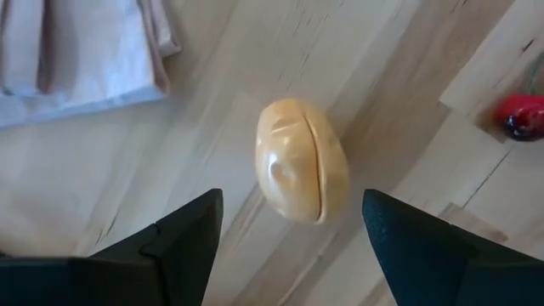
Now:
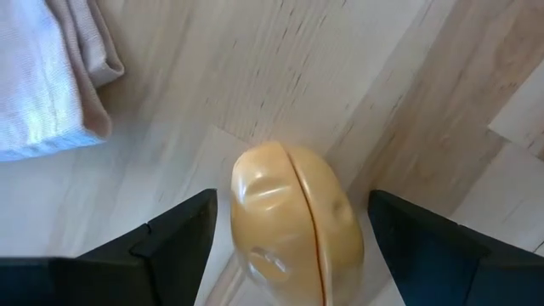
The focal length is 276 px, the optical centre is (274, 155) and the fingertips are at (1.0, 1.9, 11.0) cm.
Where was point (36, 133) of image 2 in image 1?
[116, 89]
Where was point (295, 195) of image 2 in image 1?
[303, 132]
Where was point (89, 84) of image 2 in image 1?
[158, 55]
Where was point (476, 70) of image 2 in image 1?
[430, 58]
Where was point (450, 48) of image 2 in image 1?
[413, 40]
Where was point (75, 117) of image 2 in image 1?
[148, 77]
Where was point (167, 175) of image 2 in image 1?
[204, 129]
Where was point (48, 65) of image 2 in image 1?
[130, 40]
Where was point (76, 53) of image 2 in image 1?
[150, 32]
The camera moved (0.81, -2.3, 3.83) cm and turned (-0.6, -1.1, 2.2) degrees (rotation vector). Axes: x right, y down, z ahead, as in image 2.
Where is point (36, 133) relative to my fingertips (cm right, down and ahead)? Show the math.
Match in image 1: (116, 89)
Lens distortion: small
With the camera's turn undone = (116, 89) rotated by (0.6, 1.1, -2.2) degrees = (120, 93)
Shift in x = 120 − 36 = 84 px
Pixels from centre = 120 − 274 = -154 px
Depth = (focal length × move right − pixels from centre × move ahead) / shift = (276 × 0.81 − (-154) × 3.83) / 84 = (223.56 − (-589.82)) / 84 = 813.38 / 84 = 9.7 cm
Right of the camera = (x − centre x) × depth / focal length = (36 − 274) × 9.7 / 276 = -8.4 cm
Down from the camera = (y − centre y) × depth / focal length = (133 − 155) × 9.7 / 276 = -0.8 cm
From the fingertips = (right, down, depth) − fingertips = (-8.4, -0.8, 9.7) − (1.0, 1.9, 11.0) = (-9.4, -2.7, -1.3) cm
Would closing now pinch that exact spot? no
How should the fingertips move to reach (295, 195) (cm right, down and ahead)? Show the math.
Match in image 1: (303, 132)
Lens distortion: small
With the camera's turn undone = (303, 132) rotated by (0.6, 1.1, -2.2) degrees = (307, 128)
Shift in y = 128 − 195 = -67 px
Pixels from centre = 128 − 155 = -27 px
Depth = (focal length × move down − pixels from centre × move ahead) / shift = (276 × (-2.3) − (-27) × 3.83) / (-67) = (-634.8 − (-103.41)) / (-67) = -531.39 / (-67) = 7.9 cm
Right of the camera = (x − centre x) × depth / focal length = (295 − 274) × 7.9 / 276 = 0.6 cm
Down from the camera = (y − centre y) × depth / focal length = (195 − 155) × 7.9 / 276 = 1.1 cm
From the fingertips = (right, down, depth) − fingertips = (0.6, 1.1, 7.9) − (1.0, 1.9, 11.0) = (-0.4, -0.8, -3.1) cm
Would closing now pinch that exact spot? maybe
